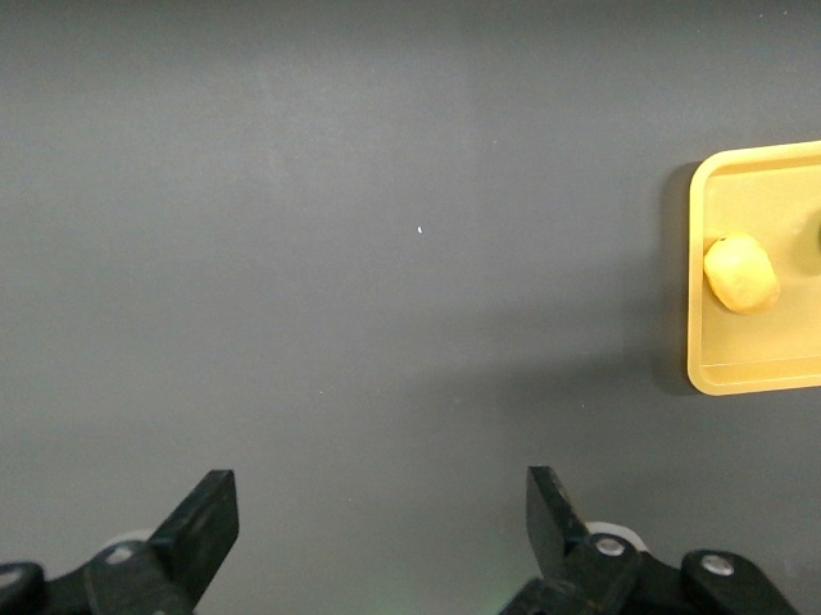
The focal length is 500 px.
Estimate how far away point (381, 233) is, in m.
0.546
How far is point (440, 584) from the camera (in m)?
0.642
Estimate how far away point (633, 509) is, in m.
0.615
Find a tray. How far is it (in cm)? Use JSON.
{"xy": [762, 191], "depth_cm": 52.8}
